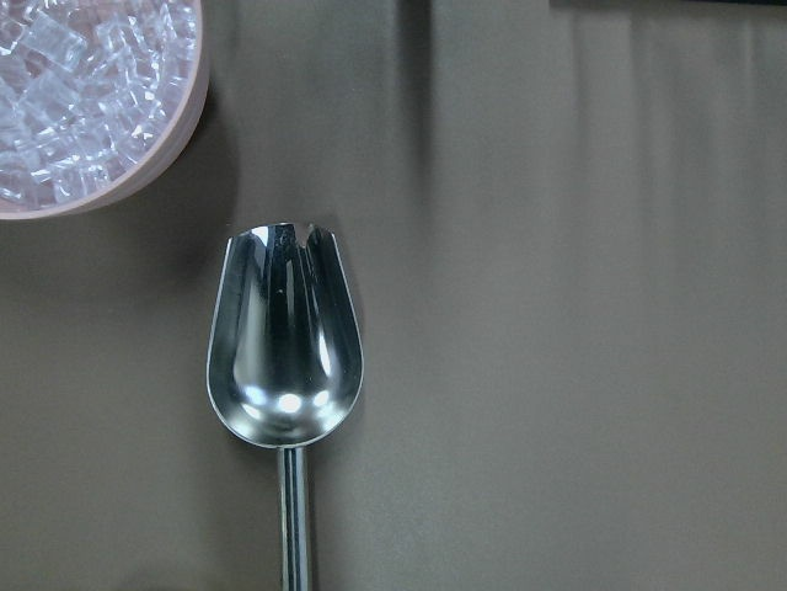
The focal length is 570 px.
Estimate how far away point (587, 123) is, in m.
0.40
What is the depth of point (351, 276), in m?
0.40
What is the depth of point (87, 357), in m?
0.40
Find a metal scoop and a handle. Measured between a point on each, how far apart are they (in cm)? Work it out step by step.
Metal scoop: at (285, 360), depth ≈ 37.2 cm
Handle: at (293, 486), depth ≈ 35.1 cm
Gap across the image ≈ 7.6 cm
Depth gap = 37.2 − 35.1 = 2.1 cm
Straight-line distance = √(gap across the image² + depth gap²) = √(7.6² + 2.1²) = 7.9 cm
